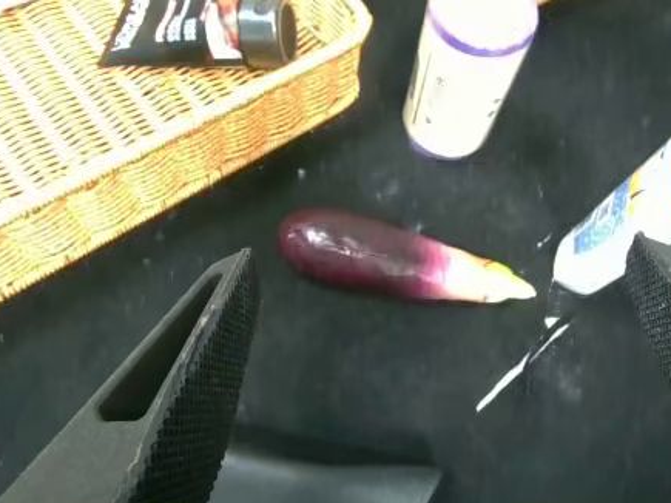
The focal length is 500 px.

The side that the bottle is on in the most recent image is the right.
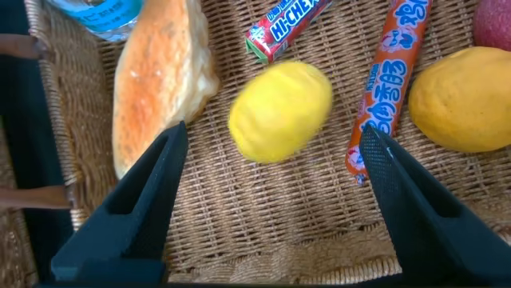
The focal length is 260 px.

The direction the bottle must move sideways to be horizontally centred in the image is right.
